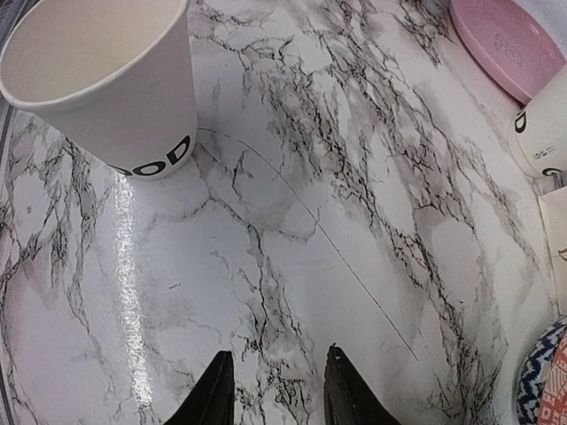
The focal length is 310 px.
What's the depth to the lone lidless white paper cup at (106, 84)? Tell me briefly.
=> About 80 mm.
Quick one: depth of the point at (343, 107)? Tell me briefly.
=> Roughly 210 mm from the viewpoint.
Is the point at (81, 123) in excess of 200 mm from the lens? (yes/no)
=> No
